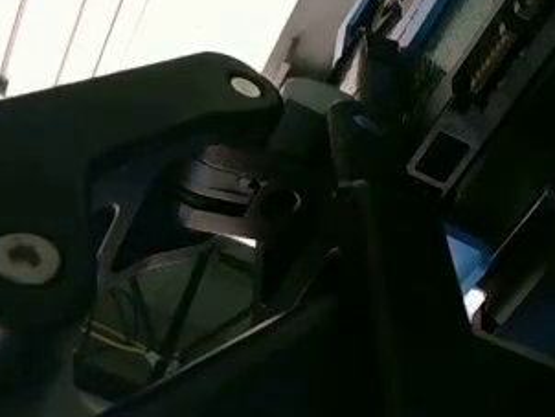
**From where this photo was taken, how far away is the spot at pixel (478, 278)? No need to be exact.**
Roughly 13 centimeters

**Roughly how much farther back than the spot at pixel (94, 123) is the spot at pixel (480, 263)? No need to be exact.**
Roughly 3 centimeters

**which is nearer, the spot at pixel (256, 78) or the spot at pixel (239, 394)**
The spot at pixel (239, 394)

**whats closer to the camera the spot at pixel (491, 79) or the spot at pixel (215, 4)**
The spot at pixel (491, 79)

